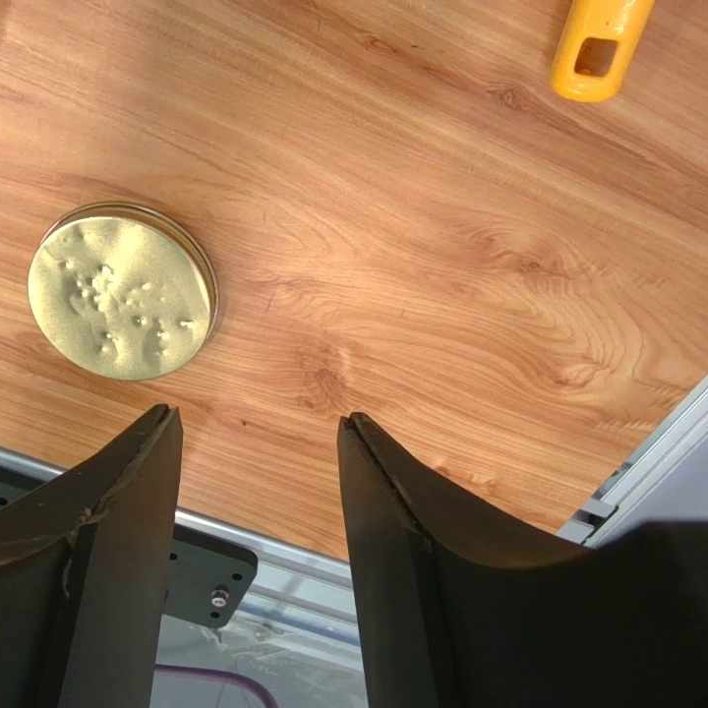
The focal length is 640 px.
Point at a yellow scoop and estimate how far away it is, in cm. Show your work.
Location: (600, 36)
Opposite edges: (562, 33), (633, 57)
Size in the image = sqrt((633 - 562)^2 + (57 - 33)^2) = 75 px
True size ≈ 2.4 cm
Distance = focal length * true size / size in the image = 640 * 2.4 / 75 = 20.5 cm
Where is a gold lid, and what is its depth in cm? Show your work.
Location: (120, 294)
Opposite edges: (43, 239), (201, 344)
Size in the image = sqrt((201 - 43)^2 + (344 - 239)^2) = 190 px
True size ≈ 8.1 cm
Distance = focal length * true size / size in the image = 640 * 8.1 / 190 = 27.3 cm
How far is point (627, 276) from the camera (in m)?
0.268
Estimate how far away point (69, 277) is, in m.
0.277
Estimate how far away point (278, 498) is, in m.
0.353
